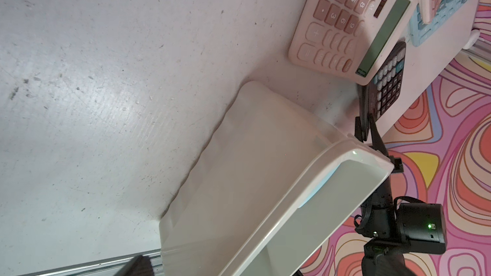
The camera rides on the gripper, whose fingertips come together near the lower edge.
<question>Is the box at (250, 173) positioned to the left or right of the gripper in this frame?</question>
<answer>left</answer>
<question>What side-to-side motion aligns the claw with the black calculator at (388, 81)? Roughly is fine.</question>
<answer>right 21 cm</answer>
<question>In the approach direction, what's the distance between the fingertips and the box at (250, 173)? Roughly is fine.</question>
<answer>11 cm</answer>
